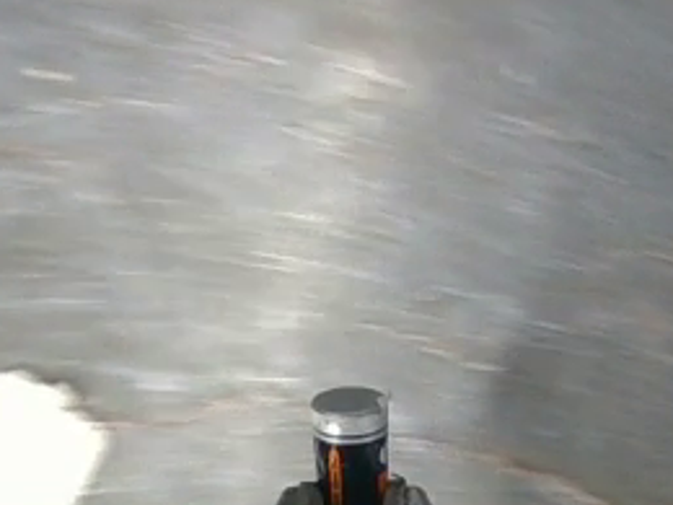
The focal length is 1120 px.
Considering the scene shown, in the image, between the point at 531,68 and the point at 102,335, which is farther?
the point at 102,335

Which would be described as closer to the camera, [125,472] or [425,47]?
[425,47]

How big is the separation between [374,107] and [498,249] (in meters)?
0.031

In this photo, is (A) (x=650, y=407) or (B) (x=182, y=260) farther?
(B) (x=182, y=260)

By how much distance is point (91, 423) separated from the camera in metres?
0.208

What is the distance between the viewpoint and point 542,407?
181 mm

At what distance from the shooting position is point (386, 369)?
189mm

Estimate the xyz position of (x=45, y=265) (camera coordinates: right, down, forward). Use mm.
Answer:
(-53, 3, 207)

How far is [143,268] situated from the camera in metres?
0.201

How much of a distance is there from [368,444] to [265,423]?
0.215 feet

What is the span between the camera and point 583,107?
175 mm

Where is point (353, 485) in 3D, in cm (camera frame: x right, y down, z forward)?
(0.2, 2.8, 13.4)

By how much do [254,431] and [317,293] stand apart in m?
0.028

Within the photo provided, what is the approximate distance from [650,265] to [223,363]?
75 mm

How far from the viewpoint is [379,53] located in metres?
0.184

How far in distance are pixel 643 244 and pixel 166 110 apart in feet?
0.273

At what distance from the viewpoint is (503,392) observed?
18.3 centimetres

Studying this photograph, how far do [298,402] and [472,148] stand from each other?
2.08 inches

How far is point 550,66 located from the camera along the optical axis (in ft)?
0.576

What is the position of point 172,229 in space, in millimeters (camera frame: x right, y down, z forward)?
(-29, -4, 199)

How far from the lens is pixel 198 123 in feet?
0.640
